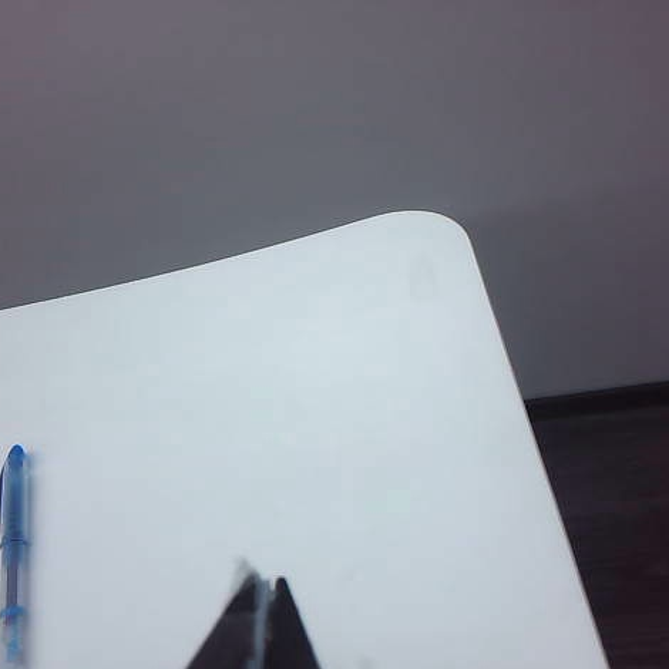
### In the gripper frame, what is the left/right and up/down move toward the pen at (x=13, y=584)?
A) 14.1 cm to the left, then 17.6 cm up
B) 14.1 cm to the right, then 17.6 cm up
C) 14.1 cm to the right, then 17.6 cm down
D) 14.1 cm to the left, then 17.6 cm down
D) 14.1 cm to the left, then 17.6 cm down

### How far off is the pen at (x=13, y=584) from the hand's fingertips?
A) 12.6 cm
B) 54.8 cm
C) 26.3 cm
C) 26.3 cm

